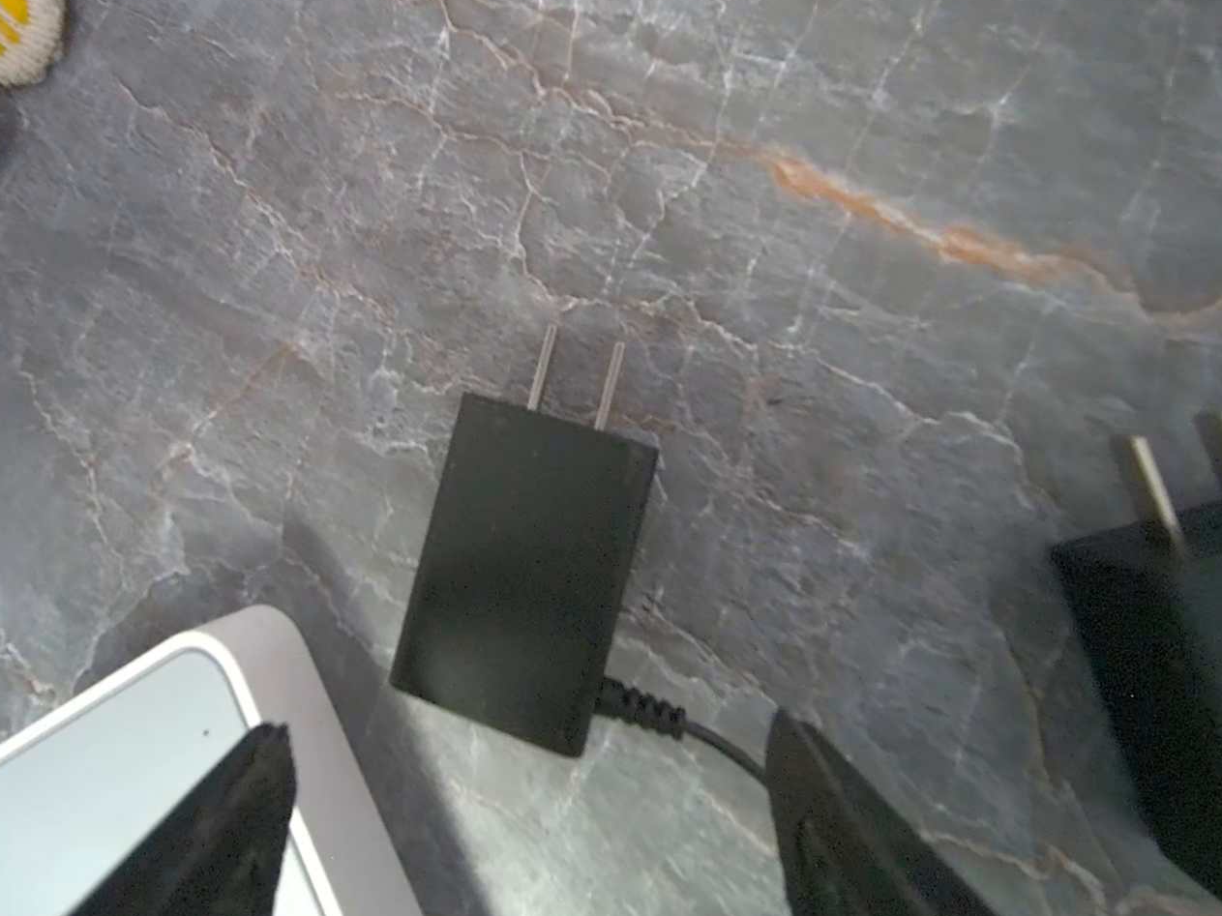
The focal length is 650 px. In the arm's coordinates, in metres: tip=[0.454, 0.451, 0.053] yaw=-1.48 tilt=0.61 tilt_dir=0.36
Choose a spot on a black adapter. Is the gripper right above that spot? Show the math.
Black adapter: at (524, 574)
Where the gripper would land: (533, 732)
Offset right in the picture ~ -0.001 m
Offset up in the picture ~ 0.023 m
Picture right, in the arm's axes = (cos(yaw), sin(yaw)) = (cos(-1.48), sin(-1.48)) = (0.091, -0.996)
Picture up, in the arm's axes = (-sin(yaw), cos(yaw)) = (0.996, 0.091)
Move = offset right * picture right + offset up * picture up = -0.001 * (0.091, -0.996) + 0.023 * (0.996, 0.091) = (0.023, 0.003) m
Target = tip + move = (0.454, 0.451) + (0.023, 0.003) = (0.477, 0.454) m
Distance to move = sqrt(0.023**2 + 0.003**2) = 0.023 m
Lined up (within 0.02 m)? 0.023 >= 0.02, so no
